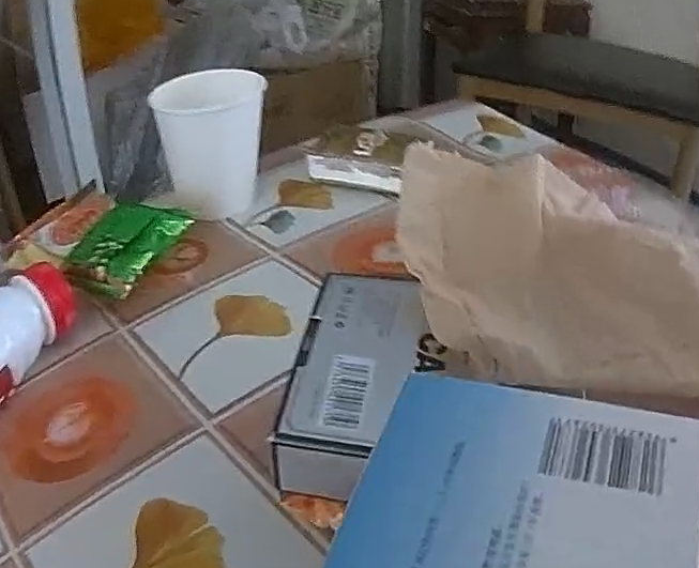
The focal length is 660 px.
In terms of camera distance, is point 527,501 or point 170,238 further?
point 170,238

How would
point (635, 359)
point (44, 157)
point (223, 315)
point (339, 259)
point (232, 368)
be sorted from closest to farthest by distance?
point (635, 359) < point (232, 368) < point (223, 315) < point (339, 259) < point (44, 157)

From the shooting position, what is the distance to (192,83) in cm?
41.1

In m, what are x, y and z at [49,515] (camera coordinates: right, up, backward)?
(-0.124, -0.084, -0.234)

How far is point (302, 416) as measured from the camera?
0.212m

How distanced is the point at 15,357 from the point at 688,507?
0.286 meters

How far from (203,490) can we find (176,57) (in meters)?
1.248

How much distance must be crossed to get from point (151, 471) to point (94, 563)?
0.150ft

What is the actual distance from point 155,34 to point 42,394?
58.08 inches

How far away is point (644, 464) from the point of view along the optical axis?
0.382 feet

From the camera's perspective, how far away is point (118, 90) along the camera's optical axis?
1.399 meters

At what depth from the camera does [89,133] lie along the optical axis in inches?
31.30

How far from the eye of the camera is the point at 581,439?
0.407 ft

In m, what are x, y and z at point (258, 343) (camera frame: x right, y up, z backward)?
(-0.043, -0.027, -0.312)

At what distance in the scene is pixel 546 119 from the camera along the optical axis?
5.247ft

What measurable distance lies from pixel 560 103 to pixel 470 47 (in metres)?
0.504

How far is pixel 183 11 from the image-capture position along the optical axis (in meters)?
1.742

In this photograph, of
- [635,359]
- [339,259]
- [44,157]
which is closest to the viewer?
[635,359]

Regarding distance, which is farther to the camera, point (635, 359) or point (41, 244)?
point (41, 244)

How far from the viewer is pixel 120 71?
1.467 meters

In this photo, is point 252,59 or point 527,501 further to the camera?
point 252,59

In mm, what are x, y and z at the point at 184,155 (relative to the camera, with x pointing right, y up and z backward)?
(-102, 81, -394)

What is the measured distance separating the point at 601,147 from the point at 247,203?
143.2cm
